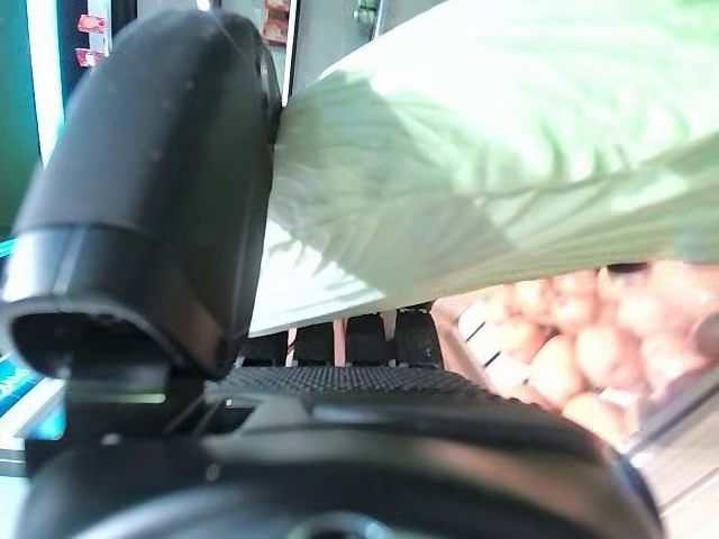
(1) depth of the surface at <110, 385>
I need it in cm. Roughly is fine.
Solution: I'd say 5 centimeters.
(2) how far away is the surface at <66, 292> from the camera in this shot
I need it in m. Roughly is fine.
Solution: Approximately 0.04 meters.
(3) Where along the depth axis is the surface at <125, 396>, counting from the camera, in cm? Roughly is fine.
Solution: 5 centimeters from the camera.
